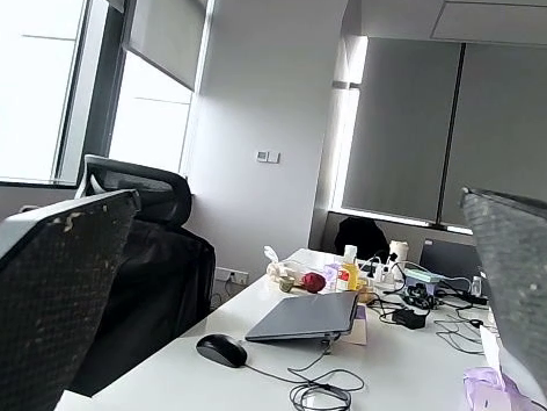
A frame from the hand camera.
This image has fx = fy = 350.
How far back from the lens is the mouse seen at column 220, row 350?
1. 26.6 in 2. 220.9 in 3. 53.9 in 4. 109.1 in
1
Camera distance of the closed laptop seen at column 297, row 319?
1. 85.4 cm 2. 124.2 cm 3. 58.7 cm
1
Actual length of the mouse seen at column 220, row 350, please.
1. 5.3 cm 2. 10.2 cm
2
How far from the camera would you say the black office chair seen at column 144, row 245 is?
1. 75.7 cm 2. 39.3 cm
1
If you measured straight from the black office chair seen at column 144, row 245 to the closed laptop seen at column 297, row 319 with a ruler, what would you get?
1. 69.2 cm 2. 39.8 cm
2
